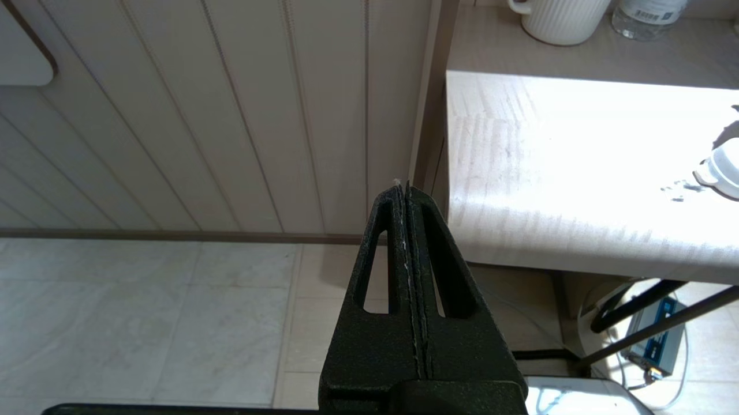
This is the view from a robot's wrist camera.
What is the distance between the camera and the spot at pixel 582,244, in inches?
12.8in

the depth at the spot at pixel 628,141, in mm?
362mm

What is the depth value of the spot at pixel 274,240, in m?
1.122m

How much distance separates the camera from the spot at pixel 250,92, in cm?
69.8cm

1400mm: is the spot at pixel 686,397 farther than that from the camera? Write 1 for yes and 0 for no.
0

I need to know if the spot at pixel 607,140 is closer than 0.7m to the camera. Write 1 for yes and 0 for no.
1

